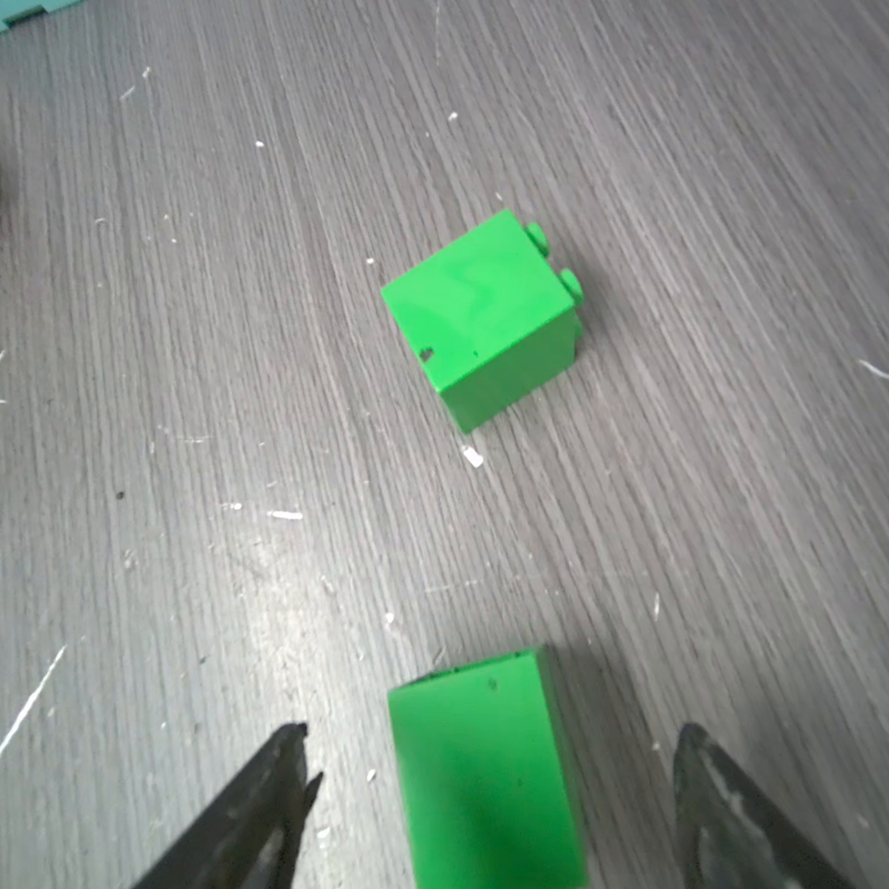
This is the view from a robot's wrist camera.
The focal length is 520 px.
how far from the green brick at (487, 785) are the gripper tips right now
0.4 inches.
